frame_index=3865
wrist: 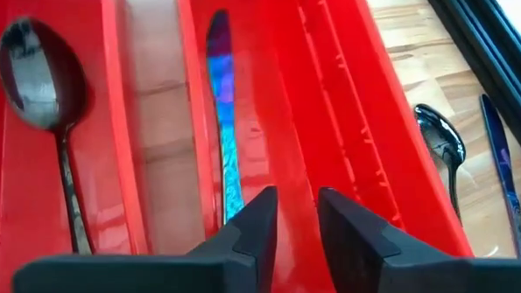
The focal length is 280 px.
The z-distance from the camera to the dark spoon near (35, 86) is 161 mm.
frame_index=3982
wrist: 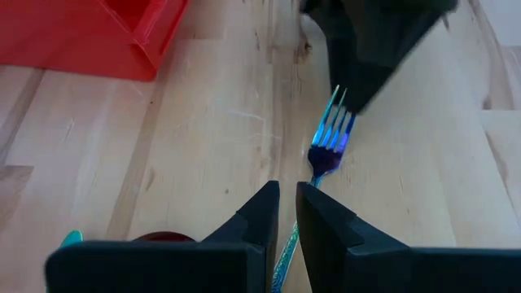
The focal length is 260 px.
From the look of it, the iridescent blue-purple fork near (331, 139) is 198 mm from the camera.
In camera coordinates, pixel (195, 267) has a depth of 35 mm.
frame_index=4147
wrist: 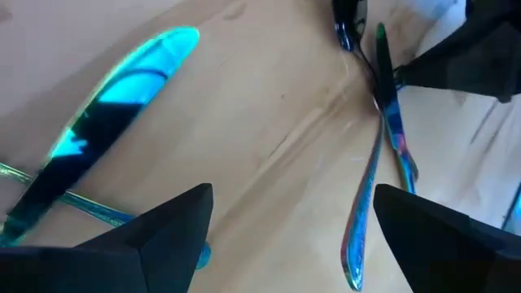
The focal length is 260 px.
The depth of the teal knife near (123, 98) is 124 mm.
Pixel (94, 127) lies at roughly 121 mm from the camera.
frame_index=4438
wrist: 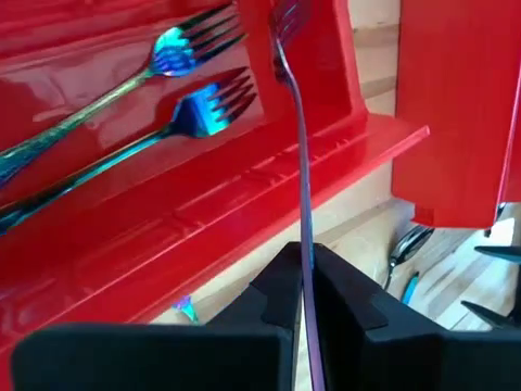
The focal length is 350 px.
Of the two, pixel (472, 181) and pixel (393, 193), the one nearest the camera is pixel (472, 181).
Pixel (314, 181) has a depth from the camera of 169 mm.
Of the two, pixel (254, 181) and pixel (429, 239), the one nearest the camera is pixel (254, 181).
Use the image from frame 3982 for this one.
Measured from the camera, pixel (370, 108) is 219 mm away.
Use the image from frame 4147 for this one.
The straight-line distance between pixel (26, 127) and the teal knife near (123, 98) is 41 mm.
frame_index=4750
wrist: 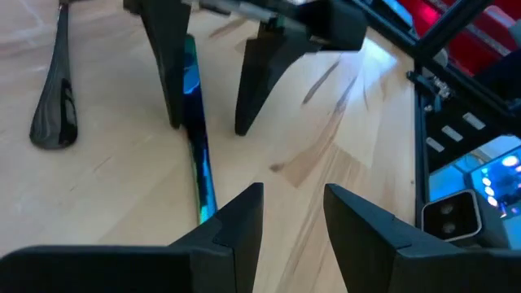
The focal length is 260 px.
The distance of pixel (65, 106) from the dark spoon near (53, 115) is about 8 mm.
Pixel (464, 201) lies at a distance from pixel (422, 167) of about 103 mm.
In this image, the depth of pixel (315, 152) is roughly 227 mm.
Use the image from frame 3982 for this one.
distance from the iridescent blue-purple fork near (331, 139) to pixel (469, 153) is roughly 107 mm
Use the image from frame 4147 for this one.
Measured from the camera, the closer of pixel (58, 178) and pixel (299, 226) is pixel (58, 178).
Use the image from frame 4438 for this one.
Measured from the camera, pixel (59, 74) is 168 mm away.
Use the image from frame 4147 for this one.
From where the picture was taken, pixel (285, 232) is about 184 mm away.
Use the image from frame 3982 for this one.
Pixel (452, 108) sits 216 mm from the camera.
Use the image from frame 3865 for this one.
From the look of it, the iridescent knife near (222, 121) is 207 mm from the camera.
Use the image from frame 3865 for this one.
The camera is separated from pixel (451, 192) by 243 mm.
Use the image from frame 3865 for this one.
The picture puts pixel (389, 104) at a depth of 135 mm.
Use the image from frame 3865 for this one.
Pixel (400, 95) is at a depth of 132 mm.
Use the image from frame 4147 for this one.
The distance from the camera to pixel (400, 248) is 84 mm.
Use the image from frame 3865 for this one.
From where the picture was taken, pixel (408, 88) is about 280 mm away.
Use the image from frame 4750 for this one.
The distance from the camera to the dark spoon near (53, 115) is 143 mm.
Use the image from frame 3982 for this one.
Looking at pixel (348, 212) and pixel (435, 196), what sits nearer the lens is pixel (348, 212).
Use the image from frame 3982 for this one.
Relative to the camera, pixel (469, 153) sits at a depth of 199 mm.
